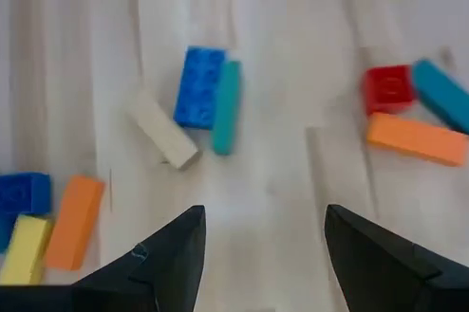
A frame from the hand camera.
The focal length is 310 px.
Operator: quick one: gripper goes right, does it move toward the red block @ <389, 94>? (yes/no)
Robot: Yes.
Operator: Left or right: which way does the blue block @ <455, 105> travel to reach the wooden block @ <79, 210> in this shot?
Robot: left
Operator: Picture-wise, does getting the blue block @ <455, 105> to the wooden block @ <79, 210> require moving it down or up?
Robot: down
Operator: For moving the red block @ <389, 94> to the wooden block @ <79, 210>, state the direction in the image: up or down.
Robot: down
